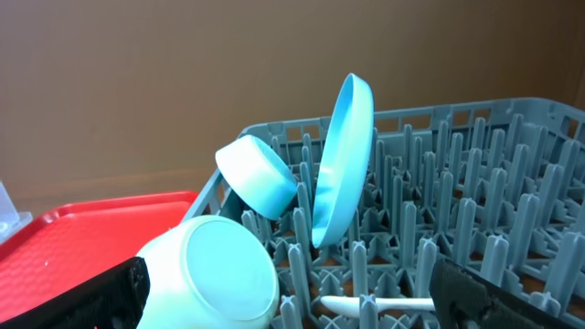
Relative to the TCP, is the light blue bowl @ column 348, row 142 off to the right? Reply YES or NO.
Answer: YES.
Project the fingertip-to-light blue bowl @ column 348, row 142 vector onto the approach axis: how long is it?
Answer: 148 millimeters.
